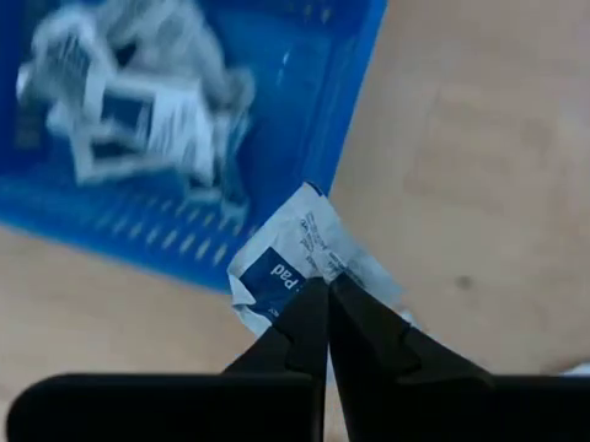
Out of point [106, 84] and point [269, 91], the one further from the camera is point [269, 91].
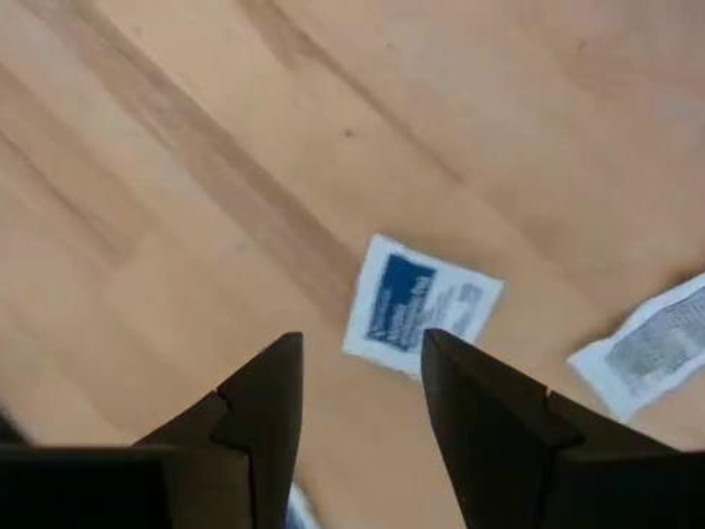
Out of point [168, 400] and point [552, 216], the one further from the camera is point [168, 400].
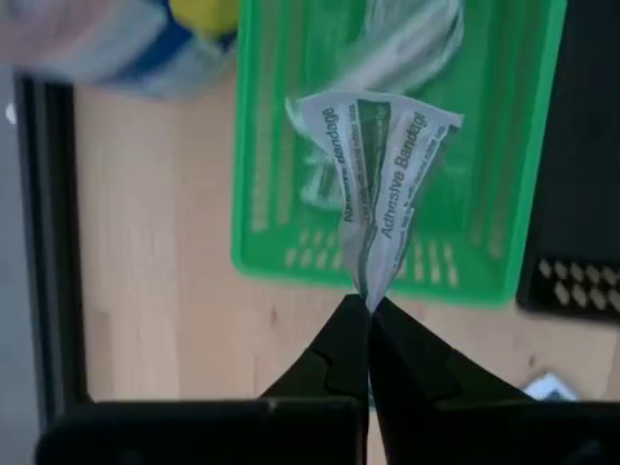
Out of point [296, 255] and point [109, 229], the one further from the camera is point [109, 229].
